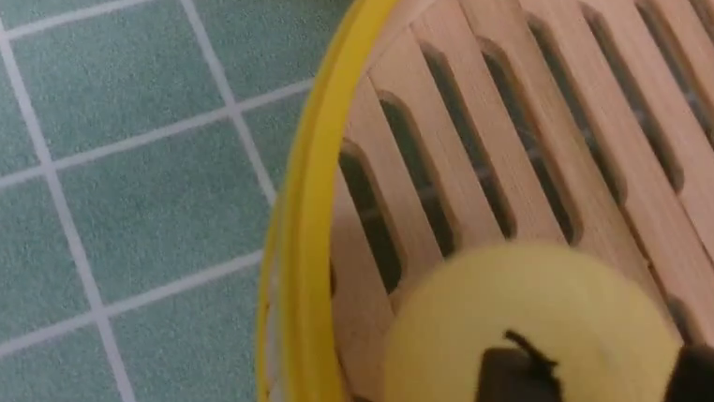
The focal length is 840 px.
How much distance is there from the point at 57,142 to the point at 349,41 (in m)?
0.092

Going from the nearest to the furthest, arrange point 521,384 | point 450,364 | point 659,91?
point 521,384 < point 450,364 < point 659,91

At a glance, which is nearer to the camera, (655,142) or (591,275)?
(591,275)

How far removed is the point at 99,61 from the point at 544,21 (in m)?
0.113

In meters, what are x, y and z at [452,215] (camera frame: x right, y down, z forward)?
(0.020, 0.003, 0.179)

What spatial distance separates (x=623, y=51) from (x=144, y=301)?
128mm

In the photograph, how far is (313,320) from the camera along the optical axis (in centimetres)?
12.9

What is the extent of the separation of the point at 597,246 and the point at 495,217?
0.077 ft

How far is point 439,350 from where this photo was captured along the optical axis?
14.2 cm

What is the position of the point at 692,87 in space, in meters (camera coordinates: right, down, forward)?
(0.081, -0.027, 0.215)

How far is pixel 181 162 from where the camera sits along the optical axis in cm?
21.1

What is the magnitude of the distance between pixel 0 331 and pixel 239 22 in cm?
10.3

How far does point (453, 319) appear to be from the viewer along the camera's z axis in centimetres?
14.5

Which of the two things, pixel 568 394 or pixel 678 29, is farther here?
pixel 678 29

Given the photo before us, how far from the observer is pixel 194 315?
0.644ft

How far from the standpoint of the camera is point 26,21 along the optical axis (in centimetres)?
21.9

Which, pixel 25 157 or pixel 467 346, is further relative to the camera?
pixel 25 157

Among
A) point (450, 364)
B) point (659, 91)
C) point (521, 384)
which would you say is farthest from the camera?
point (659, 91)

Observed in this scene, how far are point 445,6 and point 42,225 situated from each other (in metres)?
0.108

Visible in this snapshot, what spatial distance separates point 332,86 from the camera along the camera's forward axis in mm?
147

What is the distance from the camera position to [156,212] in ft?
0.671

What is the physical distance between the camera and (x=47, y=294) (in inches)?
7.53

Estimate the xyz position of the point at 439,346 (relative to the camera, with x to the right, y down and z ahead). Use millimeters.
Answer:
(14, 24, 143)
